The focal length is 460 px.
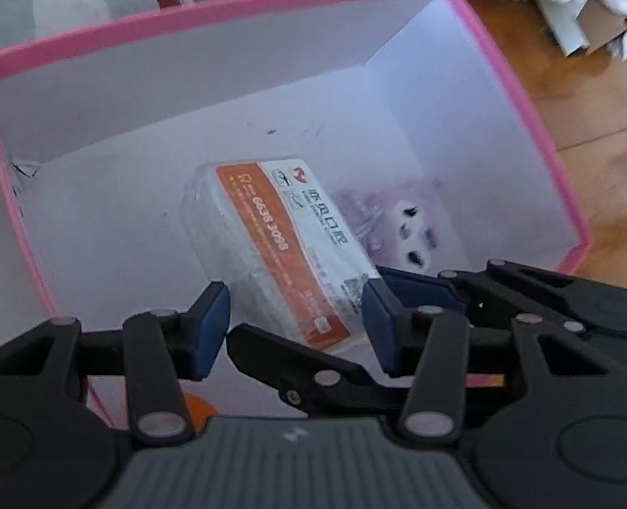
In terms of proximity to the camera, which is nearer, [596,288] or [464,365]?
[464,365]

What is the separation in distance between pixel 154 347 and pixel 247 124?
8.88 inches

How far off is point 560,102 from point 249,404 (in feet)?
1.707

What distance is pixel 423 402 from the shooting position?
7.1 cm

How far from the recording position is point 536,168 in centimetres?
27.6

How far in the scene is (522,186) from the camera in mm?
290

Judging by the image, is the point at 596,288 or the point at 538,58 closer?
the point at 596,288

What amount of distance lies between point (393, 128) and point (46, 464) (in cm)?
33.6

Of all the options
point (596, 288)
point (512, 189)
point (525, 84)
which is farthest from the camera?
point (525, 84)

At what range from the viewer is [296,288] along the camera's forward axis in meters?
0.155

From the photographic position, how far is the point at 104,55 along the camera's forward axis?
0.156 metres

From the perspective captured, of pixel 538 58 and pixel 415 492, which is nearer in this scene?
pixel 415 492

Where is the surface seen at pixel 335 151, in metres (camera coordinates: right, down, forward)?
(0.016, -0.072, 0.314)

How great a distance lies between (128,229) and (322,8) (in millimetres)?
161

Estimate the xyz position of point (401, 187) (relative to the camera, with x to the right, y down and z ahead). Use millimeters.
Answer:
(64, -48, 328)

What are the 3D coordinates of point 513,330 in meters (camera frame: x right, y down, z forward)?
(0.044, 0.018, 0.093)

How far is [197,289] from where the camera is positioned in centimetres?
25.0

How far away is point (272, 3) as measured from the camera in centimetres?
18.7

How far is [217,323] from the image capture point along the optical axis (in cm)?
12.1

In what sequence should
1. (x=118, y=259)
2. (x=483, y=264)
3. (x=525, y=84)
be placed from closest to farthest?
(x=118, y=259) → (x=483, y=264) → (x=525, y=84)

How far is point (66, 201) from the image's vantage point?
22.3 centimetres

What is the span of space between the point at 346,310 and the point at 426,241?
14.2cm

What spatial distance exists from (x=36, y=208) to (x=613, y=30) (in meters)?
0.763
